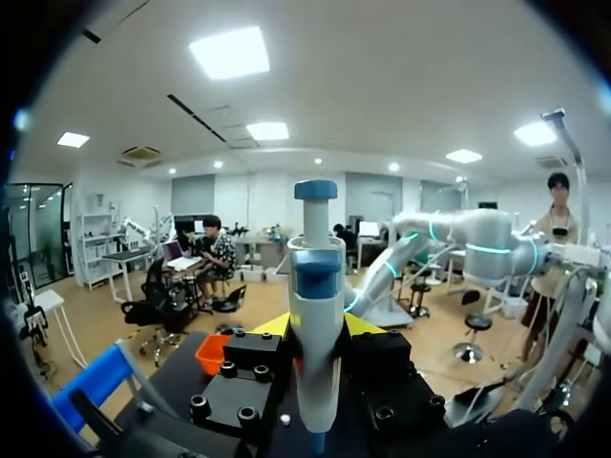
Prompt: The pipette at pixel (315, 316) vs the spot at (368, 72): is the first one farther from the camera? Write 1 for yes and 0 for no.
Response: 0

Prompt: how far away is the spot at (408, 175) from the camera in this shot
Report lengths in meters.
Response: 5.116 m

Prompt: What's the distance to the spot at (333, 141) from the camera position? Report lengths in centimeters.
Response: 338.7 cm

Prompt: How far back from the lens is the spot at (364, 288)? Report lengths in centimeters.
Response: 66.6 cm

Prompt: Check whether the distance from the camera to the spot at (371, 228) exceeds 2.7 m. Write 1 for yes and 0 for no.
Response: 1

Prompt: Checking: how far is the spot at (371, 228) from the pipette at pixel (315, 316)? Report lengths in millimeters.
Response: 5486 mm

